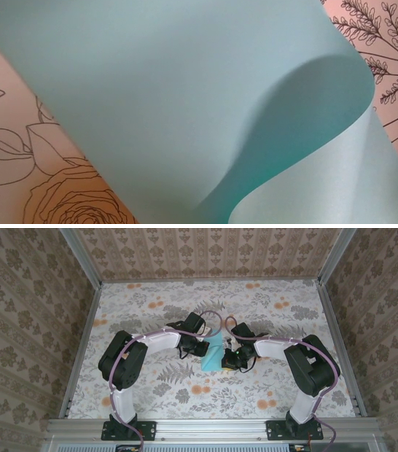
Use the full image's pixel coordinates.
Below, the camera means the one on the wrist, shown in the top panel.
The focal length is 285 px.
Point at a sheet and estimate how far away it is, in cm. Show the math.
Position in the image: (205, 108)
Edge pixels: (123, 200), (334, 27)
Size in the image = sqrt((334 - 123)^2 + (200 - 27)^2) = 273 px
True size ≈ 9.9 cm
Distance from the camera = focal length * true size / size in the image = 285 * 9.9 / 273 = 10.3 cm
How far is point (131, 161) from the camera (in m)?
0.092
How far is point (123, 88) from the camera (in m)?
0.089
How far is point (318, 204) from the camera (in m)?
0.107
